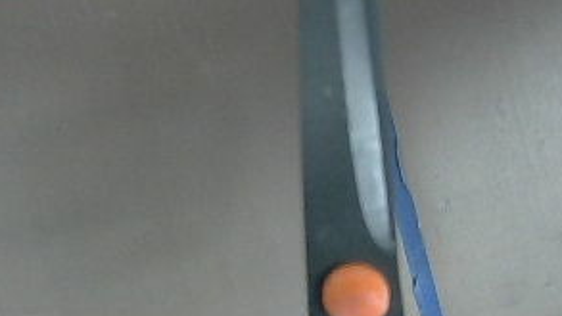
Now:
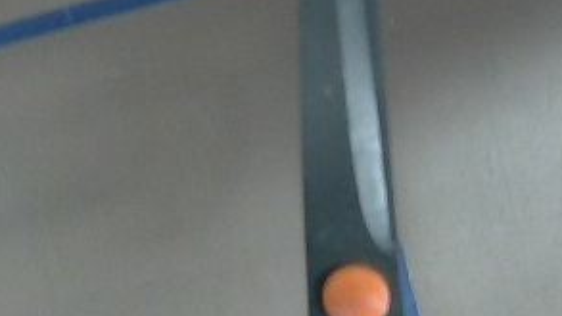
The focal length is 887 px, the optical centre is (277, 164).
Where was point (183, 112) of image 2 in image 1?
[182, 55]
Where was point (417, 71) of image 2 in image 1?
[425, 11]
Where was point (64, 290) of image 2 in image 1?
[60, 244]
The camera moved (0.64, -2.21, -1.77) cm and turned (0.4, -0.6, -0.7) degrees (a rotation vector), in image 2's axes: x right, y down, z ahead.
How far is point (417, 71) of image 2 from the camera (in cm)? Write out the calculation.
Match in image 1: (425, 11)
Lens distortion: small
With the camera's turn undone = (425, 11) rotated by (-0.4, 0.6, 0.7) degrees = (436, 19)
Parallax in y = 19 − 71 = -52 px
Pixels from centre = 19 − 164 = -145 px
Depth = (focal length × move down − pixels from centre × move ahead) / parallax = (887 × (-2.21) − (-145) × (-1.77)) / (-52) = (-1960.27 − 256.65) / (-52) = -2216.92 / (-52) = 42.6 cm
